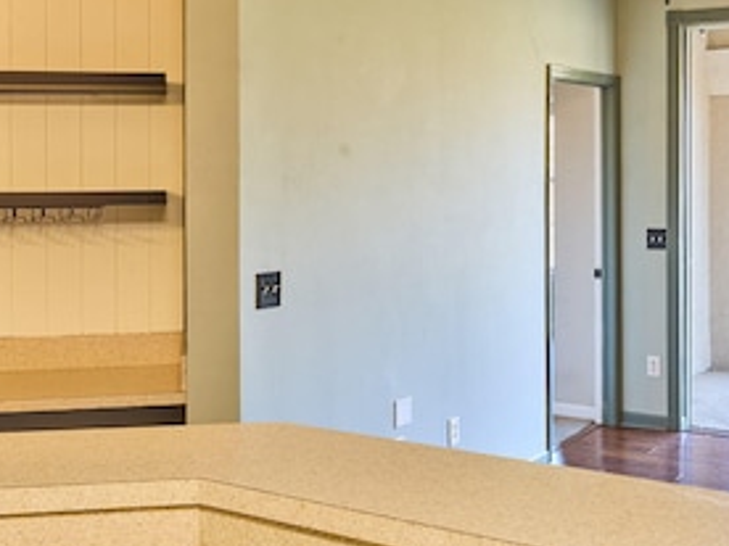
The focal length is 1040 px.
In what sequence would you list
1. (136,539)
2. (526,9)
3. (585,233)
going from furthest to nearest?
1. (585,233)
2. (526,9)
3. (136,539)

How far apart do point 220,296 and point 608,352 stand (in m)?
3.24

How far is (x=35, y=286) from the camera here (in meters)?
3.54

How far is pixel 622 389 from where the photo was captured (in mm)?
5903

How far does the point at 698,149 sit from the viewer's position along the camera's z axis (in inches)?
290

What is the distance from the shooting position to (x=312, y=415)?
359 cm

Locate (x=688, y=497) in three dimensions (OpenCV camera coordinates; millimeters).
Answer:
(446, 307, 1443)

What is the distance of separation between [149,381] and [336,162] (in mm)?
972

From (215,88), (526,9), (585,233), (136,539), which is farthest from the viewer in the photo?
(585,233)

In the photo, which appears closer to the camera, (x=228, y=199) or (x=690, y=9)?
(x=228, y=199)

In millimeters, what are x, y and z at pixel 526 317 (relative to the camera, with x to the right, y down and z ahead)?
(782, 210, 4997)

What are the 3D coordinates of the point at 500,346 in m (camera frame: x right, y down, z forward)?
(0.62, 0.33, 4.77)

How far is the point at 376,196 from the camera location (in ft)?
12.7

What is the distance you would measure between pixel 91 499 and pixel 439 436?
114 inches

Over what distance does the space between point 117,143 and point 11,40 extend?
0.47 metres

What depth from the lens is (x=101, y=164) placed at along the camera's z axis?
3.53 m

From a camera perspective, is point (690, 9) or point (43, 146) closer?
point (43, 146)

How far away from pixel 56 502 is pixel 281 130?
79.5 inches

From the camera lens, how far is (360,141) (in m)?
3.78

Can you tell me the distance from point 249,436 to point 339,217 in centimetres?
192

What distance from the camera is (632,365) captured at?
586cm

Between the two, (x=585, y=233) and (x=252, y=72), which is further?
(x=585, y=233)

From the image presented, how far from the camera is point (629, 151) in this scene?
19.0ft
